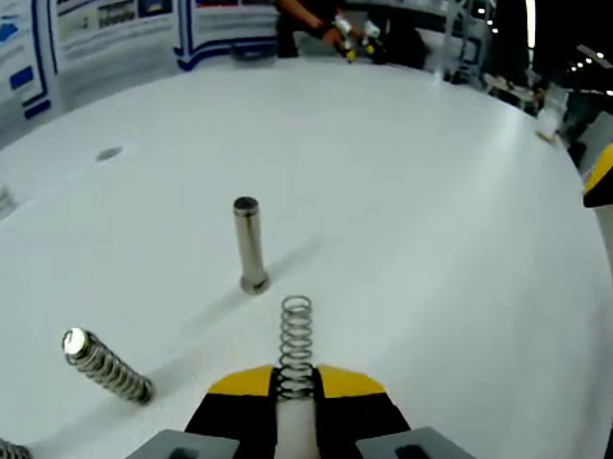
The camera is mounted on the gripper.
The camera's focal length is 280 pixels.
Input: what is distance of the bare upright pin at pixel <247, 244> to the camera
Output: That's 0.127m.
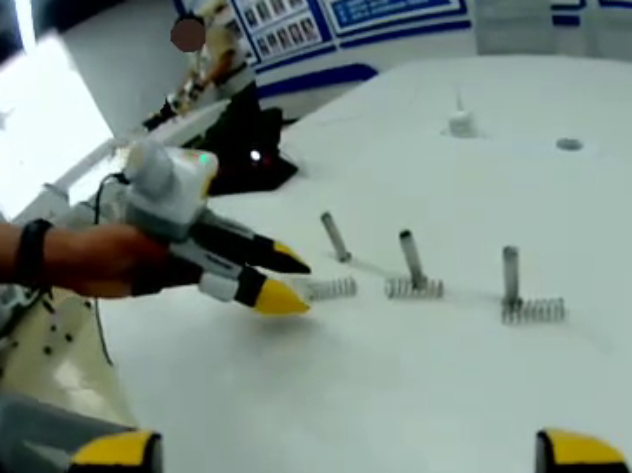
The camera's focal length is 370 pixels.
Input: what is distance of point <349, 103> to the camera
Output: That's 0.923m.
